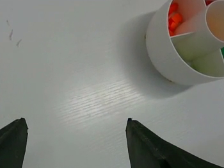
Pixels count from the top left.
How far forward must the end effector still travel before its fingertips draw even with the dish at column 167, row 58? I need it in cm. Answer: 19.3
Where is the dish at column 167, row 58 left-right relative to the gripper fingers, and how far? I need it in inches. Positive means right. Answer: +5.0
